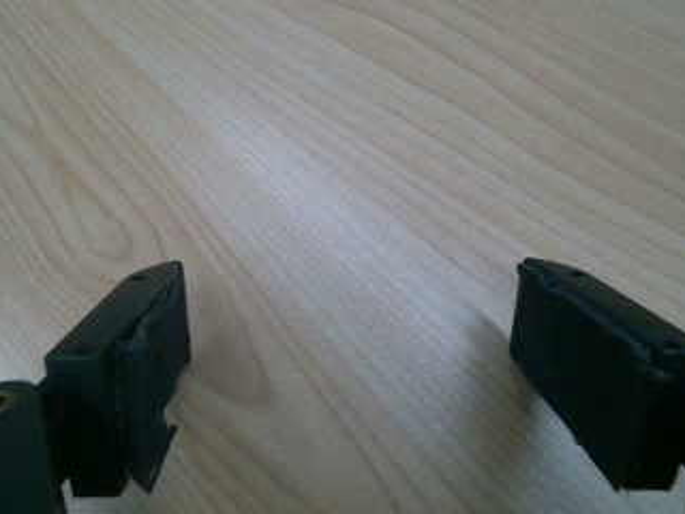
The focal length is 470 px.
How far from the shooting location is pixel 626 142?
0.470 ft

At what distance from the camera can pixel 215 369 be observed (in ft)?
0.341

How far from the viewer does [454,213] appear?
0.128 m

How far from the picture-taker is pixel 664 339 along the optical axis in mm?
66

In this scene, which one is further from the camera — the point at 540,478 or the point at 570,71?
the point at 570,71

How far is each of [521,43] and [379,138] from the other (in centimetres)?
6.8

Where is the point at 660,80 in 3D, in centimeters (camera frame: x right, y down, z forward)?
(10.3, -5.7, 15.8)

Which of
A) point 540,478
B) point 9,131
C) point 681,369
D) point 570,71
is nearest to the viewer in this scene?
point 681,369

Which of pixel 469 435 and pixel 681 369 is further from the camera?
pixel 469 435

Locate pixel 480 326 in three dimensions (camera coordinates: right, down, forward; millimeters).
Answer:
(33, 17, 113)

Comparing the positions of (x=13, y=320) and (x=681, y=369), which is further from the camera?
(x=13, y=320)

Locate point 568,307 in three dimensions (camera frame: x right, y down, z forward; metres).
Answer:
(0.037, 0.008, 0.080)

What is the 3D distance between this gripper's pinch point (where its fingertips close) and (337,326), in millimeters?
9

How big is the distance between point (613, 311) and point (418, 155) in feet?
0.250

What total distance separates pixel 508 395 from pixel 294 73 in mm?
114

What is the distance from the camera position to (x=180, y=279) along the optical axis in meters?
0.088

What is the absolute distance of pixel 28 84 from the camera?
0.452 ft

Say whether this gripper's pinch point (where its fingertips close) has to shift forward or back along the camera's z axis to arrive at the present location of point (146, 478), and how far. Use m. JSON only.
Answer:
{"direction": "back", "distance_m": 0.043}

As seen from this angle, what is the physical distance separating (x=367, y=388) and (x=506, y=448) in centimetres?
3.2

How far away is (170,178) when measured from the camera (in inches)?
4.99

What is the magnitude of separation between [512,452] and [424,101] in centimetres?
10.2

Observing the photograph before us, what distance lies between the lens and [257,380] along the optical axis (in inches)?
4.09

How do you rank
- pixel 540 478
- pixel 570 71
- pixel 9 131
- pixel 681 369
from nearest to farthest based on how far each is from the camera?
pixel 681 369 → pixel 540 478 → pixel 9 131 → pixel 570 71

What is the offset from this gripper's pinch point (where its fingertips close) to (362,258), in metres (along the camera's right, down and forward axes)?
(0.004, -0.008, 0.007)

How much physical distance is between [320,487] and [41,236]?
0.302 feet

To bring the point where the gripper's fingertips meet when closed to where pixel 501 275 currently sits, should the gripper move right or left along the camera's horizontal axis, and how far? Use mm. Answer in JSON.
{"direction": "right", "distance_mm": 39}

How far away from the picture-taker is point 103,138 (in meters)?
0.129
